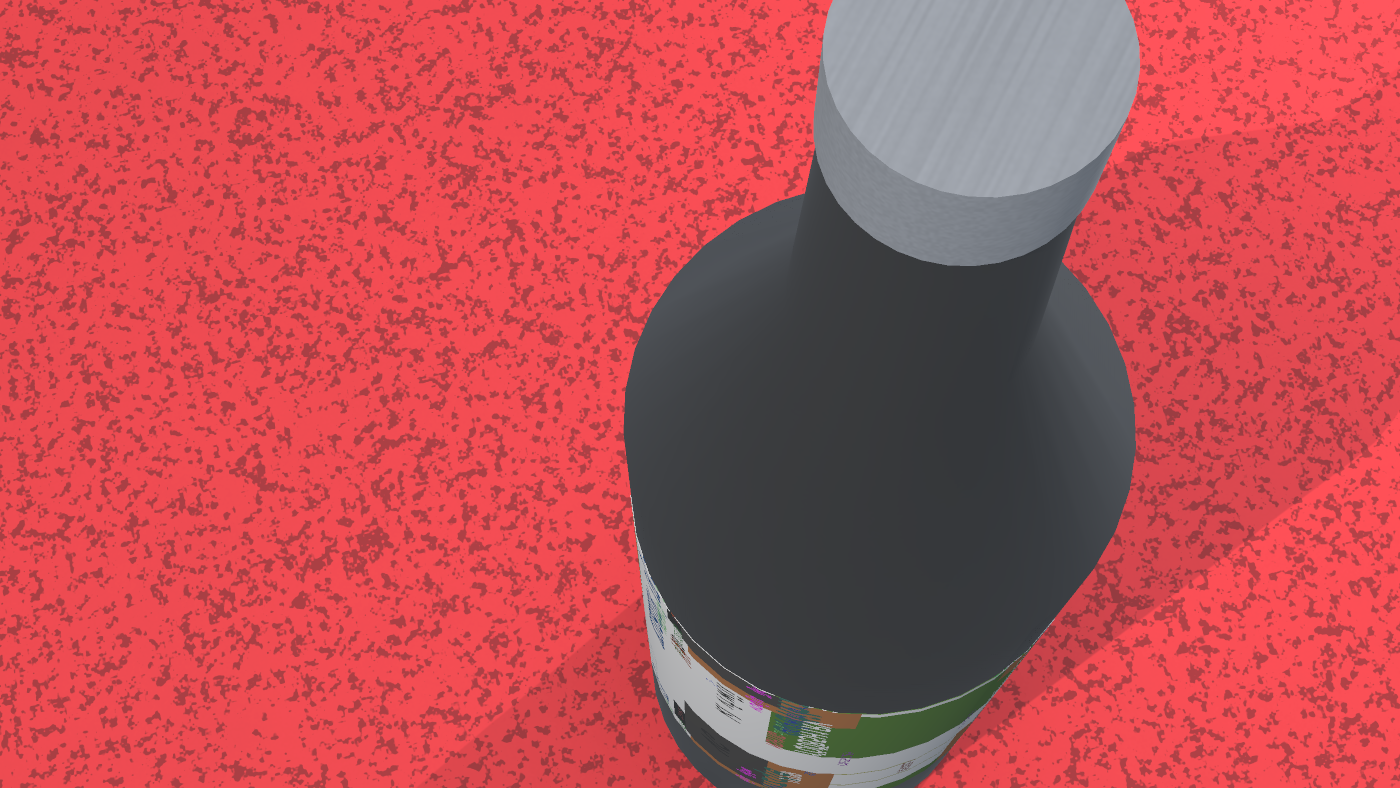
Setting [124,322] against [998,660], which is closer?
[998,660]

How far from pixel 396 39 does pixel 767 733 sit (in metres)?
0.244

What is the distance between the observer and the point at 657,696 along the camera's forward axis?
0.468 m

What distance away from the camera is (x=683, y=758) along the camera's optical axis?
1.544ft

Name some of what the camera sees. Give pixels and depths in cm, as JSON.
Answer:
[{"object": "bottle", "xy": [887, 402], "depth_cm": 24.4}]

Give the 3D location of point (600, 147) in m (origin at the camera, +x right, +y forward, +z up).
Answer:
(-0.025, 0.519, 0.063)

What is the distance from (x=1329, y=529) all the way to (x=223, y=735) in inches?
10.49

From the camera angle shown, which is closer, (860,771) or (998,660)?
(998,660)

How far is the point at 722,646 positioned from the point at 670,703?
117 millimetres

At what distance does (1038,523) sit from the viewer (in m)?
0.274

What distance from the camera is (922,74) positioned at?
0.627 ft

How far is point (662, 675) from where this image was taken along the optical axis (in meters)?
0.409

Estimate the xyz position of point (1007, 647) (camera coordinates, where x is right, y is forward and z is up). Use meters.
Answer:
(0.045, 0.296, -0.037)

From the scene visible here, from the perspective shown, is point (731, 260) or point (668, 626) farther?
point (668, 626)

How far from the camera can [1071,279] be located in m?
0.290

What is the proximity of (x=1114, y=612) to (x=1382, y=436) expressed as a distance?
0.265 ft

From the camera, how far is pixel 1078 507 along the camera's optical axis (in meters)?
0.281

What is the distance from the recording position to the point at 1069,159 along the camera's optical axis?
189 millimetres
